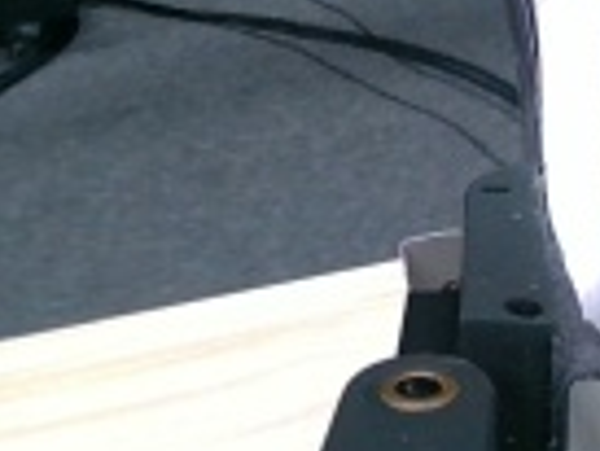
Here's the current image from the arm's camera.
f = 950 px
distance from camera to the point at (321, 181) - 5 ft.
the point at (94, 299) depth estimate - 4 ft.
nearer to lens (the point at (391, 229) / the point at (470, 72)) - The point at (391, 229).
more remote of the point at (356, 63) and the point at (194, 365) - The point at (356, 63).
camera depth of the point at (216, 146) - 5 ft.
